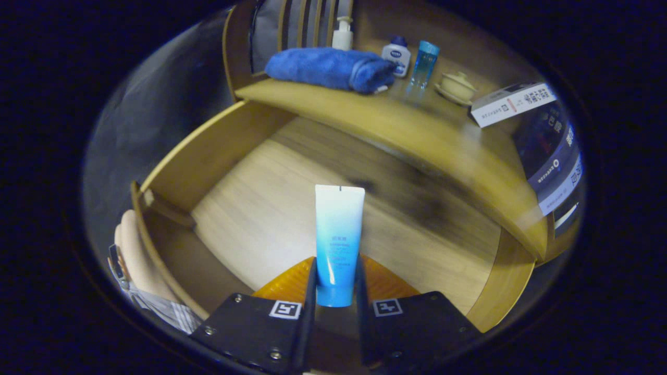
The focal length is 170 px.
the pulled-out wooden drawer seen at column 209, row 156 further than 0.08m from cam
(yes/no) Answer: yes
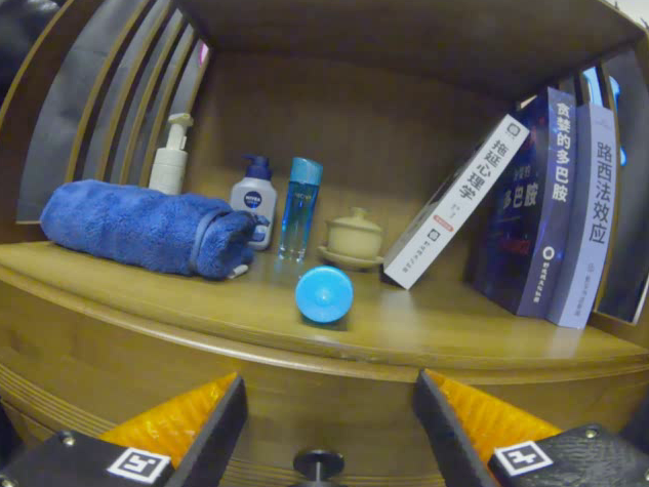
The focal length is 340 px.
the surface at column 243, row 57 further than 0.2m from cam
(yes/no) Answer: yes
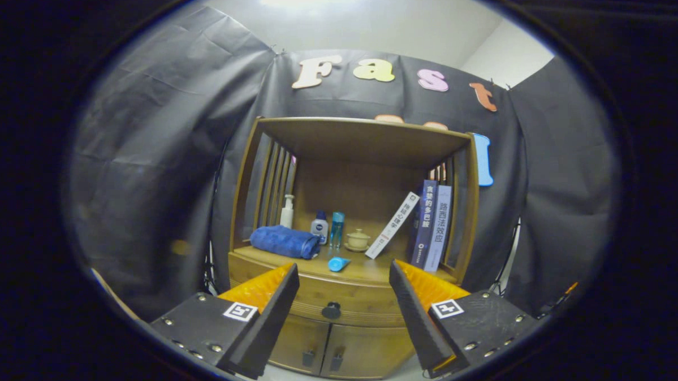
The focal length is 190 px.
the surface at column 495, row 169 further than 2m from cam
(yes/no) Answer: no
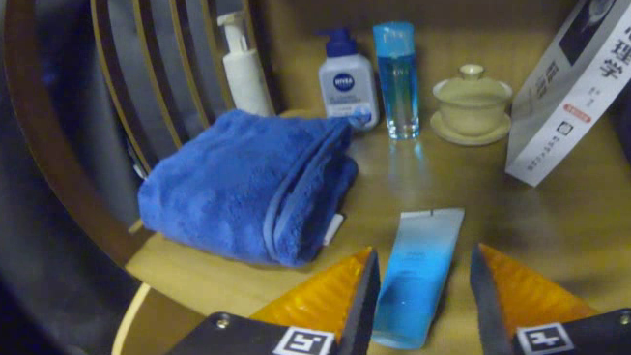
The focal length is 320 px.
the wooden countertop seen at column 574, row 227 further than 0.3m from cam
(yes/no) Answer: no
